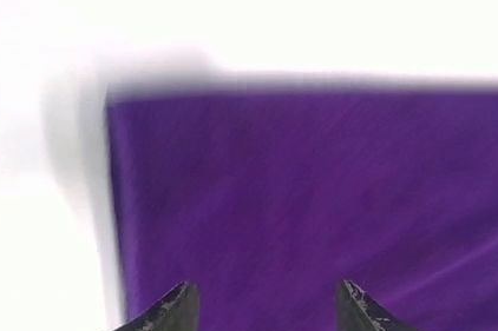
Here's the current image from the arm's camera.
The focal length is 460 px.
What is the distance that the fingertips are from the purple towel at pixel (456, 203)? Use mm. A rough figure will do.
about 147 millimeters
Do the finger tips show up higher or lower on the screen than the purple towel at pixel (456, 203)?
lower
